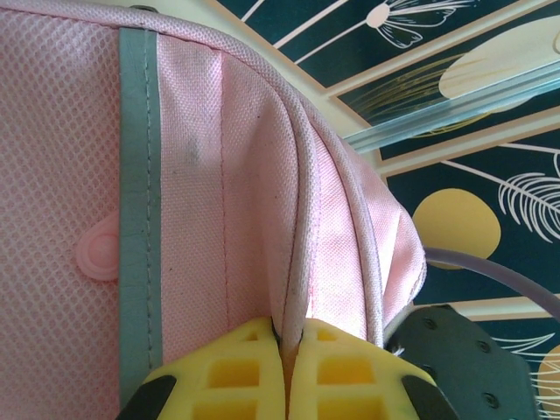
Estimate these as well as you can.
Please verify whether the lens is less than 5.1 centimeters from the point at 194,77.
nope
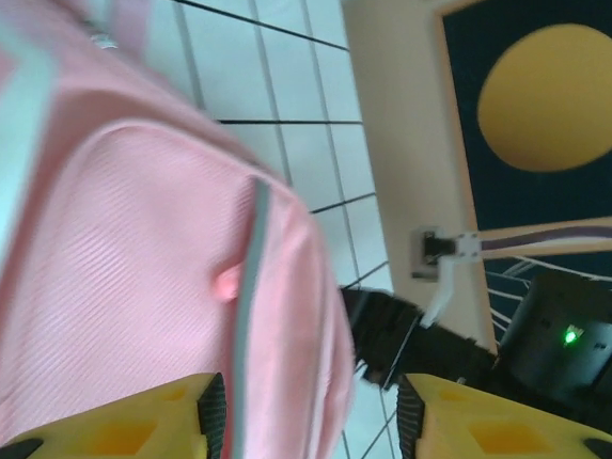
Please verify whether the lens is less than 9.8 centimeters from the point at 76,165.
nope
